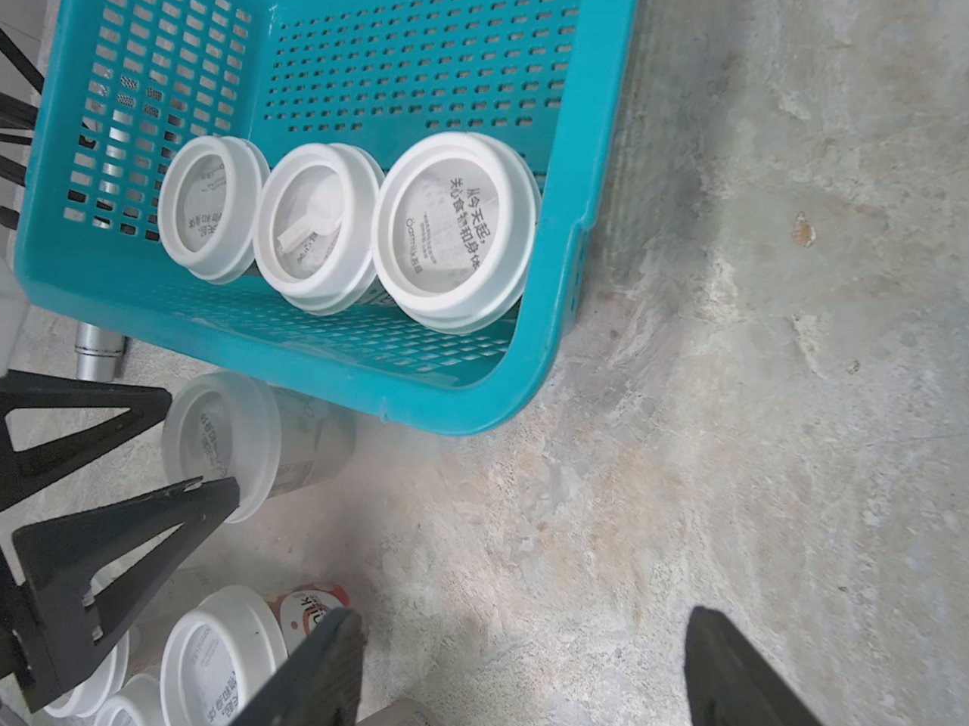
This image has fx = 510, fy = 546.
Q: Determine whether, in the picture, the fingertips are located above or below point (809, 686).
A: above
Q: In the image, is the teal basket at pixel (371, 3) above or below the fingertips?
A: above
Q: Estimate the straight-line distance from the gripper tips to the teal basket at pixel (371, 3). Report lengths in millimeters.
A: 368
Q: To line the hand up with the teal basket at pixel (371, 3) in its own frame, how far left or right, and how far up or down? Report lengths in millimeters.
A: 105 to the left, 122 up
